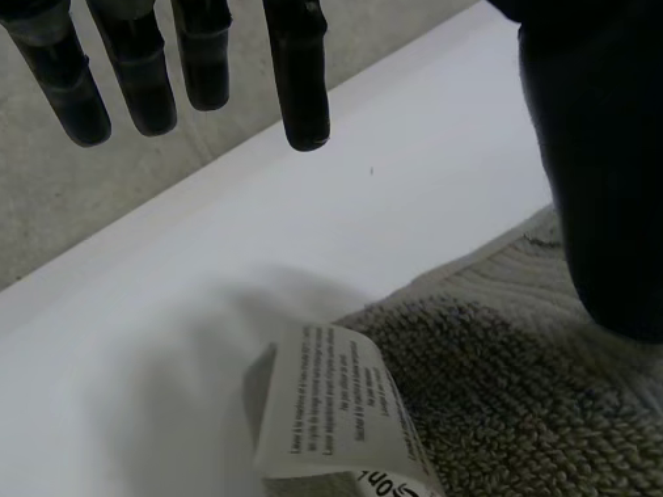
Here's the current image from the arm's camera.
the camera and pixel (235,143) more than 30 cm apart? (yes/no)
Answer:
yes
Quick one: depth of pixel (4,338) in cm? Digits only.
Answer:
34
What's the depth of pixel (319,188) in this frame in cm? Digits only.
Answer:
35
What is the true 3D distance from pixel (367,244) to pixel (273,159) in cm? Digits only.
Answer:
23
